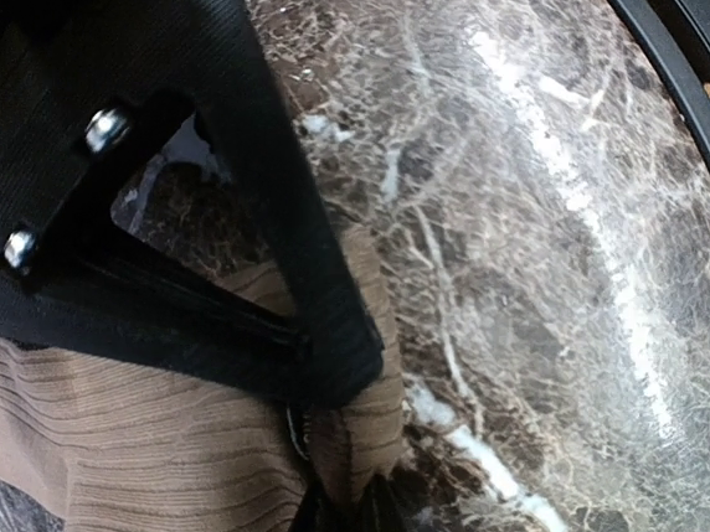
Tell me the distance from the camera to the point at (453, 419). Answer in m. Number only. -> 0.091
How much distance separates the camera from the point at (621, 527) (m)? Number only. -> 0.081
I'd like the distance from the camera to the point at (9, 411). Answer in m. Number only. -> 0.127
Length of the straight line joining the point at (621, 527) and the point at (529, 16) (m)? Number only. -> 0.129
Depth to the point at (426, 403), please. Answer in m. Number only. -> 0.093
How far is the point at (660, 473) from where the picture was taken (m)? Number only. -> 0.079
Could you check if the point at (569, 385) is closer to the camera than 0.06 meters? Write 1 for yes and 0 for no. -> 0
